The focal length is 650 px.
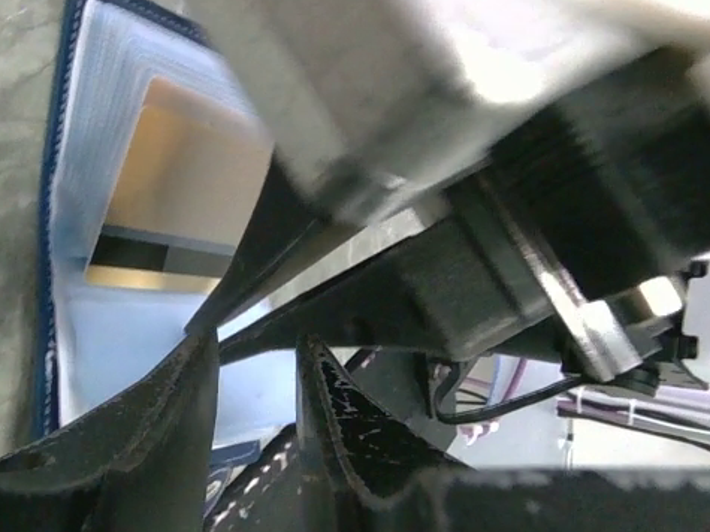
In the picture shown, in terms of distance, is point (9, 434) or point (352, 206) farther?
point (9, 434)

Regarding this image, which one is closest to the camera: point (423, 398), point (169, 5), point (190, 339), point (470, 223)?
point (470, 223)

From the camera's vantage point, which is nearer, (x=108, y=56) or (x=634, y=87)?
(x=634, y=87)

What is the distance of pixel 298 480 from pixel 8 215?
195 mm

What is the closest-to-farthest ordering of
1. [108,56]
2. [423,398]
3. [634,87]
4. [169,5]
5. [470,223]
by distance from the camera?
[634,87] < [470,223] < [108,56] < [169,5] < [423,398]

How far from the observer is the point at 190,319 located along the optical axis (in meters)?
0.195

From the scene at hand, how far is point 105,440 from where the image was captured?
8.0 cm

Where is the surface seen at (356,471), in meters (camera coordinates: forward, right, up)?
(0.073, 0.000, -0.023)

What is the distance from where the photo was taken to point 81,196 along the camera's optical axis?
174mm

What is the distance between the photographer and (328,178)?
0.062 m

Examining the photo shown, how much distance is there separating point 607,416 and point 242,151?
67.4 centimetres

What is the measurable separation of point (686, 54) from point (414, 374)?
37.0 centimetres

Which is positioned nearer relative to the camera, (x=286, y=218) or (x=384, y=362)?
(x=286, y=218)

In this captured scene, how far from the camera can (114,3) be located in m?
0.187

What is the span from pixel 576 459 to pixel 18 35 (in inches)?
35.15

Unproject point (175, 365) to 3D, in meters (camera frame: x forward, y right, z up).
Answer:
(0.113, -0.032, -0.018)

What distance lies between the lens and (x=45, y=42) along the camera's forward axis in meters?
0.175

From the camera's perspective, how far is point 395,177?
5.8 centimetres

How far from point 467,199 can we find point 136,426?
0.197 feet

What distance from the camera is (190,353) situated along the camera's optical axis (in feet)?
0.393

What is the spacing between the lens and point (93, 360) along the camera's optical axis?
17.9 cm

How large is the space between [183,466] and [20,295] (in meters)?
0.106

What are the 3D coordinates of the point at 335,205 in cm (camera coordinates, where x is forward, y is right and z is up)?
(6.6, -0.2, 0.6)
